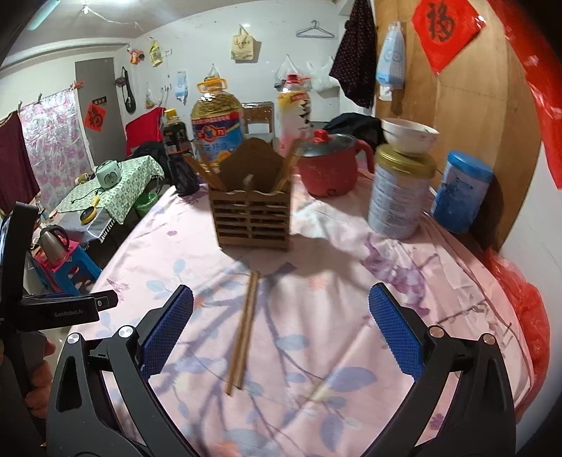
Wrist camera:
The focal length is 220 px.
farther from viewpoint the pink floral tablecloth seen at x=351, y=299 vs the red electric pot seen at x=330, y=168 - the red electric pot
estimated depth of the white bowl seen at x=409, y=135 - 30.7 centimeters
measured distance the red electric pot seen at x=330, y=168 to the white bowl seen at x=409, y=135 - 20.8 centimeters
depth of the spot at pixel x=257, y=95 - 222.3 centimeters
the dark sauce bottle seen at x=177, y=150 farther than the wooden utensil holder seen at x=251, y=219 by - 15.1 centimeters
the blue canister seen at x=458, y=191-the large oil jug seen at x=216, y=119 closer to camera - the blue canister
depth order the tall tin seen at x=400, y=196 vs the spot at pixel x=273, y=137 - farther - the spot at pixel x=273, y=137
